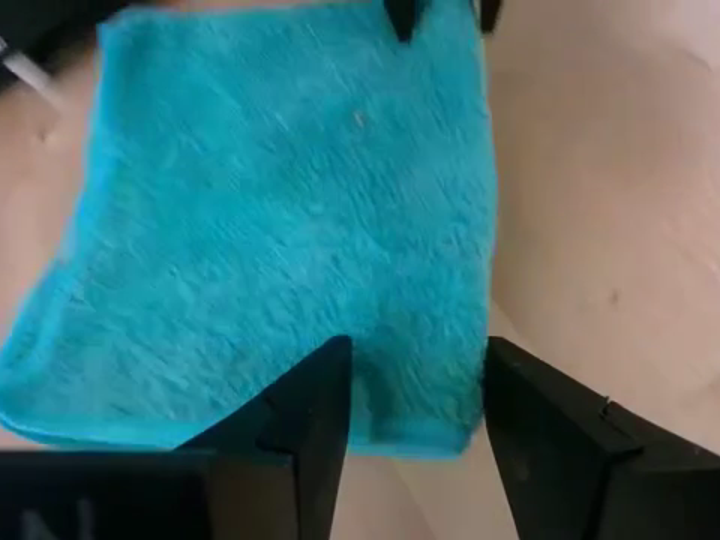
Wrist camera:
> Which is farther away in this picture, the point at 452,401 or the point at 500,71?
point at 500,71
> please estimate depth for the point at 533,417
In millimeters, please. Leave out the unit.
76
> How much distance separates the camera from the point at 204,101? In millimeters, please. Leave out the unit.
164
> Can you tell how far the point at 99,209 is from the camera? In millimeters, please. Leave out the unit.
159
